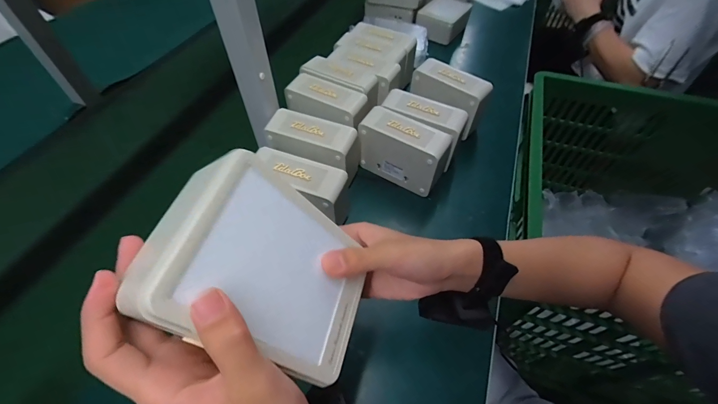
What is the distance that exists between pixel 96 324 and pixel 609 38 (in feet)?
3.31

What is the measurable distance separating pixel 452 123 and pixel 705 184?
0.69 meters

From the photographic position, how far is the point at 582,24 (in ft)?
2.55

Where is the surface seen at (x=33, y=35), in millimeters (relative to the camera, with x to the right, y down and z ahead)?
(-560, -287, 552)

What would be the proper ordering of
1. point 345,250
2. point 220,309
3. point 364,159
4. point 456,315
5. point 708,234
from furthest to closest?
1. point 708,234
2. point 364,159
3. point 456,315
4. point 345,250
5. point 220,309

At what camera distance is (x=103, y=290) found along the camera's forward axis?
0.531 ft

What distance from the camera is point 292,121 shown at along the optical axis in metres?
0.49

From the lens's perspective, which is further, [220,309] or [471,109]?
[471,109]

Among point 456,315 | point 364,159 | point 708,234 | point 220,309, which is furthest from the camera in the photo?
point 708,234

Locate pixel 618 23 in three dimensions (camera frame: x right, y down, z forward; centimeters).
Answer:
(67.2, -46.0, 82.9)

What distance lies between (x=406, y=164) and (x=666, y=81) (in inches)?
25.70

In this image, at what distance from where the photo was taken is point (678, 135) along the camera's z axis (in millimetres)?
645

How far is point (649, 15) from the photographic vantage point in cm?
68.3

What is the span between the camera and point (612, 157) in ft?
2.40

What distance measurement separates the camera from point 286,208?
213mm

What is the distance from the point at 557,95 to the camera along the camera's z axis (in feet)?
2.16

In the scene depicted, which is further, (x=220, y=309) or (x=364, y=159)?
(x=364, y=159)

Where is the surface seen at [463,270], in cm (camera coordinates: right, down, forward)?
(8.9, 5.8, 27.3)

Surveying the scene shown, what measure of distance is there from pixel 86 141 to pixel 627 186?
1.21 meters

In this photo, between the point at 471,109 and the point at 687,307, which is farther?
the point at 471,109

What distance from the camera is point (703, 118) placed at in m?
0.61

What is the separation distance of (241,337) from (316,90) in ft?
1.51

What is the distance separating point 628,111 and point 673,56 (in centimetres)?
13.8
